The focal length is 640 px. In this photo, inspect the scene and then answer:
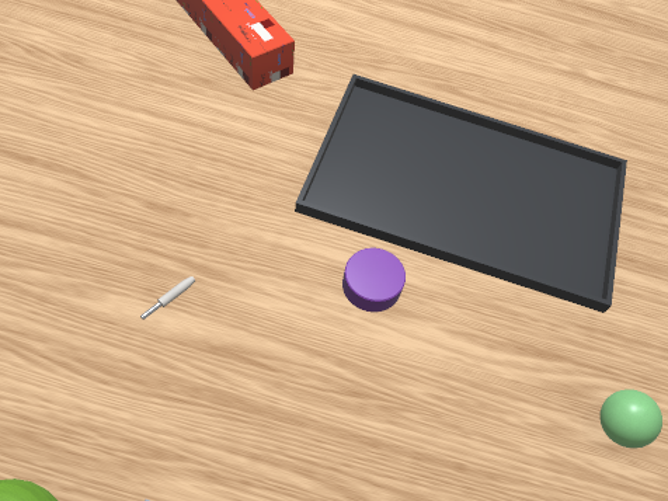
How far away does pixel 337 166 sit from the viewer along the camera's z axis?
0.59 m

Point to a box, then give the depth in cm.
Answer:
(225, 11), 62.2 cm

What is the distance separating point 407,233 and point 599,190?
0.652 ft

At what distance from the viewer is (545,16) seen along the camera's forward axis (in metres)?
0.74

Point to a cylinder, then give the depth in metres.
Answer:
(373, 279), 0.507 metres

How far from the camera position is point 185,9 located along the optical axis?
2.207 feet

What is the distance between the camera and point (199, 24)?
2.169 ft

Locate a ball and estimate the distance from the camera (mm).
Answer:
[630, 418], 446 mm

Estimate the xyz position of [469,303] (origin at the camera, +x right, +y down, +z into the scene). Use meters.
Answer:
(0.113, 0.044, 0.528)

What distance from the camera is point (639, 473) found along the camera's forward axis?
1.526ft

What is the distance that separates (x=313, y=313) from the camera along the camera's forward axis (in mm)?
509

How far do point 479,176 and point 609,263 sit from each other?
140mm

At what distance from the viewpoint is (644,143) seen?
64.6cm

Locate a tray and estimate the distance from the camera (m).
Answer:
(470, 191), 0.587 m

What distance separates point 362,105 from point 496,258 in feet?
0.66

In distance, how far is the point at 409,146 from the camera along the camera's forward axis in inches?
23.94

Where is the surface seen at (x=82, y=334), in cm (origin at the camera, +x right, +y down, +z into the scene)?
(-18.8, 6.3, 48.2)
